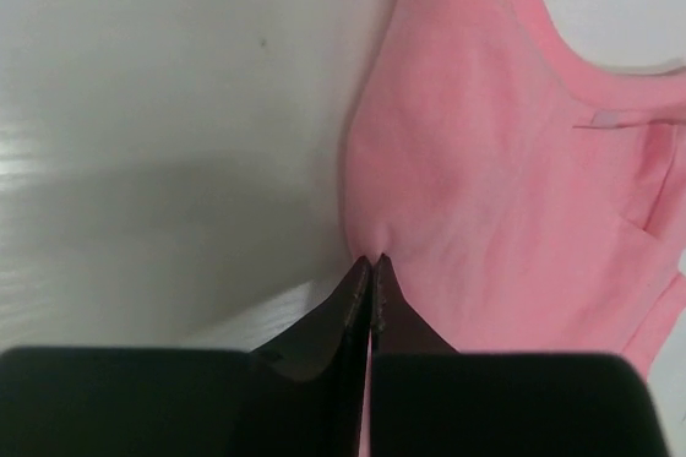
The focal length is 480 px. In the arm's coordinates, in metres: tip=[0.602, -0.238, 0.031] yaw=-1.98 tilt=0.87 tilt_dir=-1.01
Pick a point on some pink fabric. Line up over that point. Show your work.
Pink fabric: at (534, 186)
Where the gripper would land: (358, 256)
Offset right in the image ≈ 0.075 m
Offset up in the image ≈ 0.017 m
Image right, in the arm's axes = (cos(yaw), sin(yaw)) = (cos(-1.98), sin(-1.98)) = (-0.398, -0.917)
Image up, in the arm's axes = (-sin(yaw), cos(yaw)) = (0.917, -0.398)
Move = offset right × image right + offset up × image up = 0.075 × (-0.398, -0.917) + 0.017 × (0.917, -0.398) = (-0.014, -0.076) m
New position = tip + move = (0.602, -0.238) + (-0.014, -0.076) = (0.588, -0.314) m
Distance to move = √((-0.014)² + (-0.076)²) = 0.077 m
Lined up to begin with (within 0.02 m)? 0.077 ≥ 0.02, so no
